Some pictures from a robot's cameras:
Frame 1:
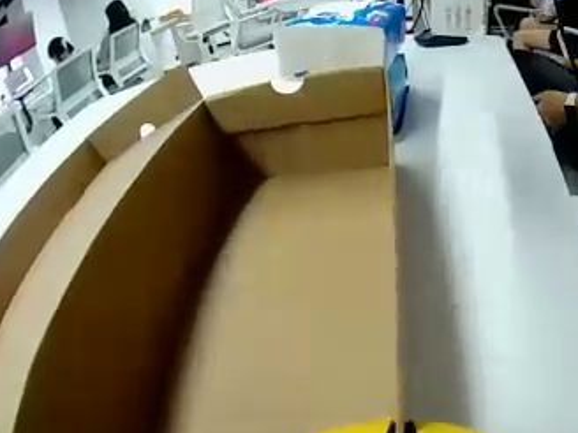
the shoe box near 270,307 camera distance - 0.23 meters
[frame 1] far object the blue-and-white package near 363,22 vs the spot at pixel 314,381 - the blue-and-white package near 363,22
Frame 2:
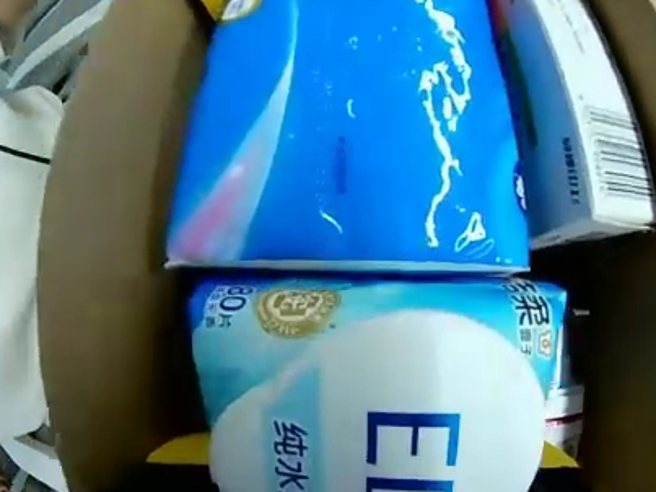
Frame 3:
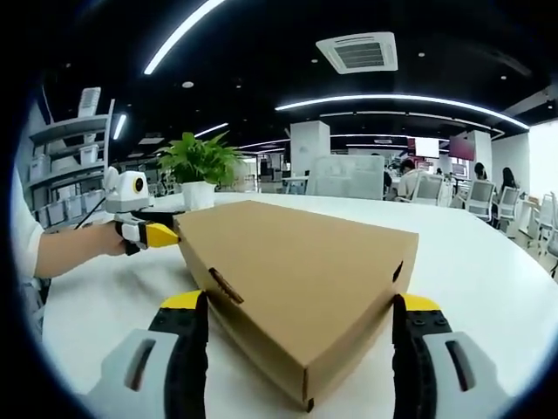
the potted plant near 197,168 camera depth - 0.61 meters
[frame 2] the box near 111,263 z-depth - 0.07 meters
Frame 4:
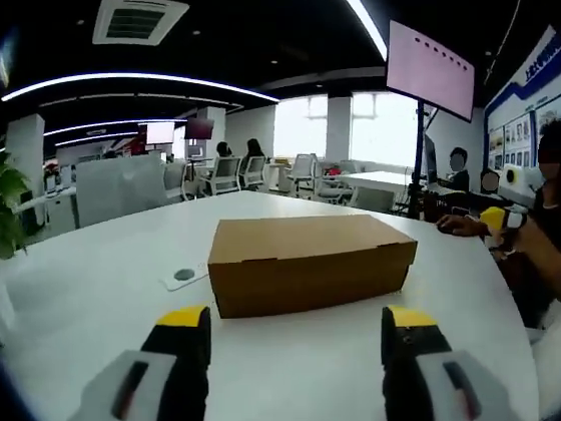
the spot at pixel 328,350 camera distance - 0.20 meters
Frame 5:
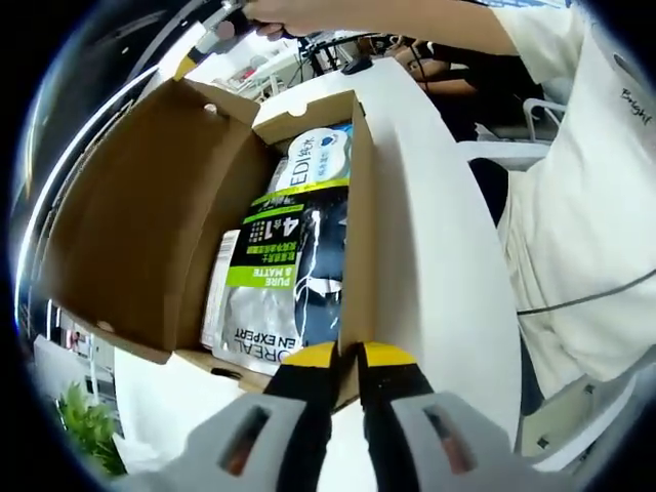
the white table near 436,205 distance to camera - 0.21 meters
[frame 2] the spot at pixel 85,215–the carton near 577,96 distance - 0.13 meters
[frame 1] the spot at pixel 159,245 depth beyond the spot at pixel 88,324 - 0.07 meters
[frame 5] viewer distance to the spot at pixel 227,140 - 0.20 meters
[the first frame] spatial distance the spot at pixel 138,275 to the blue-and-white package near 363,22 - 0.25 meters
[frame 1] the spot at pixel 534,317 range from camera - 0.17 meters
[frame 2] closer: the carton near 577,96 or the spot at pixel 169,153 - the carton near 577,96
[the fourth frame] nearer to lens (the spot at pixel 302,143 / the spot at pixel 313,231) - the spot at pixel 313,231
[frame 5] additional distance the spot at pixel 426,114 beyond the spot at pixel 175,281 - 0.12 meters
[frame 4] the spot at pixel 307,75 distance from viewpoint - 4.10 meters
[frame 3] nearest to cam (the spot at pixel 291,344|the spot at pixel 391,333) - the spot at pixel 291,344
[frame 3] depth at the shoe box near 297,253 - 0.12 meters
